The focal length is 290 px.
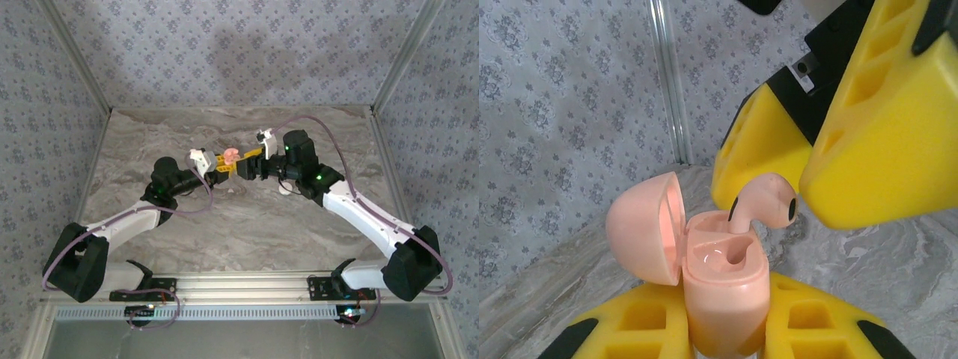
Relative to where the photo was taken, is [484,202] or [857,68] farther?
[484,202]

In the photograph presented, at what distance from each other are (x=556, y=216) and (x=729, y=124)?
0.471 m

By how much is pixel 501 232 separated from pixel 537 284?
11.0 cm

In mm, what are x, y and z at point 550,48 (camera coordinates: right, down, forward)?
(-310, -237, 524)

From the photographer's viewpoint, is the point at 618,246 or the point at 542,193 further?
the point at 542,193

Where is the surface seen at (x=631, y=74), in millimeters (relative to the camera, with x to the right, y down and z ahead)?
(-219, -254, 703)

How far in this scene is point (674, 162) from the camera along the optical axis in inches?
35.04

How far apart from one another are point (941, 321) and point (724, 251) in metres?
0.393

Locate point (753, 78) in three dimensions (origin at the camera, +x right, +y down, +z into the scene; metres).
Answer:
(0.076, -0.247, 0.717)

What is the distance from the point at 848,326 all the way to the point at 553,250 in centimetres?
58.6

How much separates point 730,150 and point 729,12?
64.9 cm

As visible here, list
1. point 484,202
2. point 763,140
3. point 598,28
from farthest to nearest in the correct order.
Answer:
point 598,28
point 484,202
point 763,140

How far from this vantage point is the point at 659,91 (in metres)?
0.800

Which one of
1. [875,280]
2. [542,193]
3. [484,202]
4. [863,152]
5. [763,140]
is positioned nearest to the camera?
[863,152]

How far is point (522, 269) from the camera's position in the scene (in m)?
0.517

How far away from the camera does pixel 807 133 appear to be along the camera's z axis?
141 millimetres

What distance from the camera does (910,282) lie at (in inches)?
15.39

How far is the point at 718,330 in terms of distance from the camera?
0.062 metres

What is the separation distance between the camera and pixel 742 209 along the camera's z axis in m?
0.080

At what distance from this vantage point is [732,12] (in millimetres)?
668

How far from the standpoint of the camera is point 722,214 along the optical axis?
3.39 inches

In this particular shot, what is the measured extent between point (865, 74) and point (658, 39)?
79.1 centimetres

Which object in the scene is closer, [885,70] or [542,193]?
[885,70]
